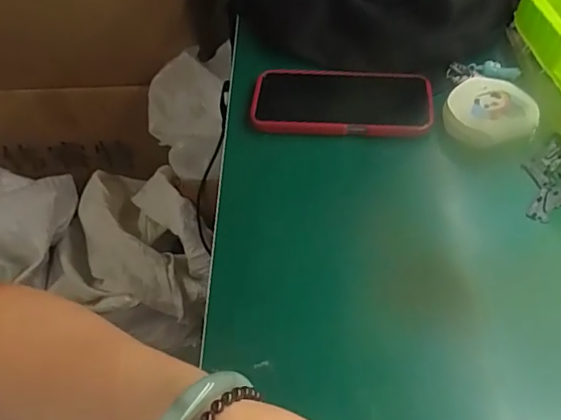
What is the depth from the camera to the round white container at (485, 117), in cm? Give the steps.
Opposite edges: (442, 113), (539, 113)
Actual size parallel to the image plane: about 8.9 cm
Size in pixels = 539 - 442 = 97 px
Focal length: about 510 px
Distance = focal length * actual size / size in pixels = 510 * 8.9 / 97 = 46.8 cm
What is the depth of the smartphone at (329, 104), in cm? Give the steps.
Opposite edges: (251, 100), (434, 108)
Actual size parallel to the image plane: about 17.4 cm
Size in pixels = sqrt((434 - 251)^2 + (108 - 100)^2) = 183 px
Distance = focal length * actual size / size in pixels = 510 * 17.4 / 183 = 48.5 cm
